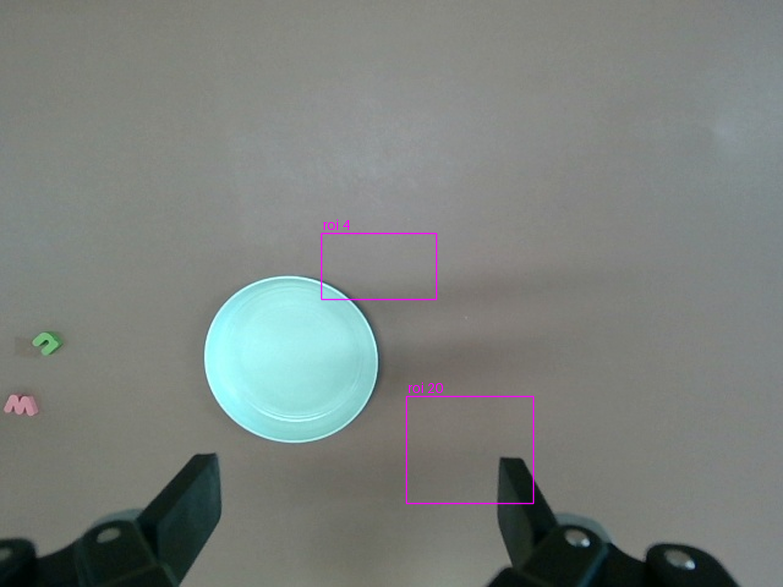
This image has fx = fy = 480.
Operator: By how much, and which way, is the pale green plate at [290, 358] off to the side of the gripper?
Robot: left 109 mm
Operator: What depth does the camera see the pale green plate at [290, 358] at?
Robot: 561 mm
